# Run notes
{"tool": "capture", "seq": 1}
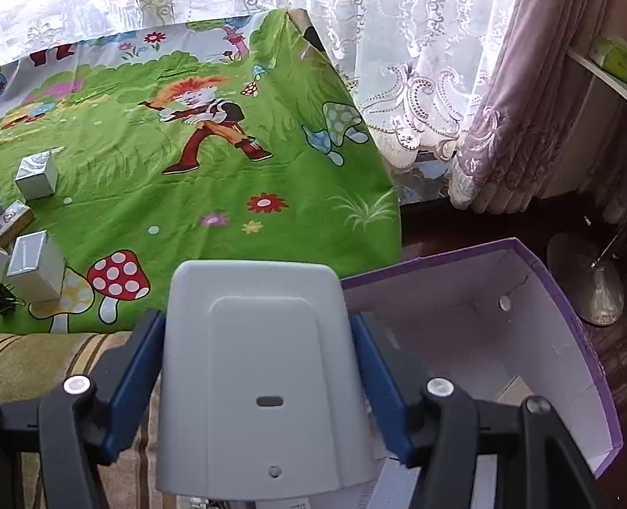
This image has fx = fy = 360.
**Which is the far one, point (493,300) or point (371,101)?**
point (371,101)

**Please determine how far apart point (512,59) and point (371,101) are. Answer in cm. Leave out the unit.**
42.2

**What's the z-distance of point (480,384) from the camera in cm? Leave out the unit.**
33.7

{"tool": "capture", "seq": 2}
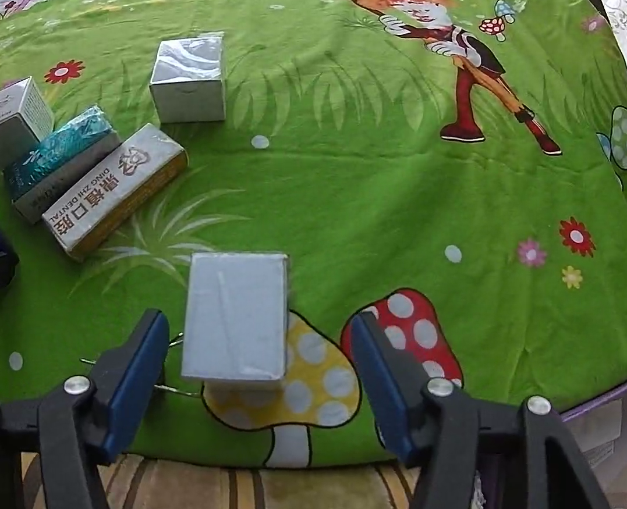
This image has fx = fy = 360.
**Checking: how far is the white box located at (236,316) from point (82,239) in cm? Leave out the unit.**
9.1

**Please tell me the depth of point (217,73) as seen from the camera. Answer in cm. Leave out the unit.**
16.8

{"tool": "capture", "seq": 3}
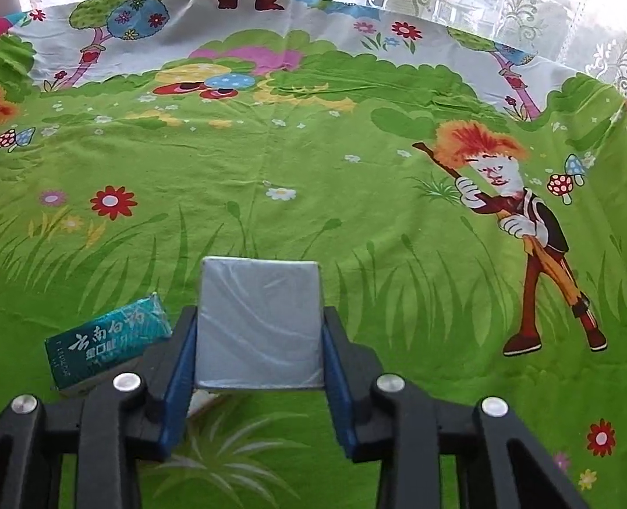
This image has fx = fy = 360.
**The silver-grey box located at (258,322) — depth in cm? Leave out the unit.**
10.8

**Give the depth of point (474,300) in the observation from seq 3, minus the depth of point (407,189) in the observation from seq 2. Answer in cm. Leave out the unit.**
3.3

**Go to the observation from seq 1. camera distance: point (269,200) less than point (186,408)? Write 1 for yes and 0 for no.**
0

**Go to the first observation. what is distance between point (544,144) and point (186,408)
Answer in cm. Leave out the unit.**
118.5

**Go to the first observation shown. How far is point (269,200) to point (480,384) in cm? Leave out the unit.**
29.4

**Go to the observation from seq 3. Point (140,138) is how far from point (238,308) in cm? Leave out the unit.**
24.6

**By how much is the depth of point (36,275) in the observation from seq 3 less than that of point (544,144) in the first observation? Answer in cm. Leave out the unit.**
72.5

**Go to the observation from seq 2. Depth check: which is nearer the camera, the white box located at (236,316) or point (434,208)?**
white box located at (236,316)

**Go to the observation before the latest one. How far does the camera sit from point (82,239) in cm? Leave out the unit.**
14.1

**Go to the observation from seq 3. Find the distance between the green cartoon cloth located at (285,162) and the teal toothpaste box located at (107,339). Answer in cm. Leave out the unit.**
18.9

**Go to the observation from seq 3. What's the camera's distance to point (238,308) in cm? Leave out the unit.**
10.9

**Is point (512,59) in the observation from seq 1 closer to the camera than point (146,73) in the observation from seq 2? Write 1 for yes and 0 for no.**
0

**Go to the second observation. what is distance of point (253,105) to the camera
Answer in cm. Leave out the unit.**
20.2

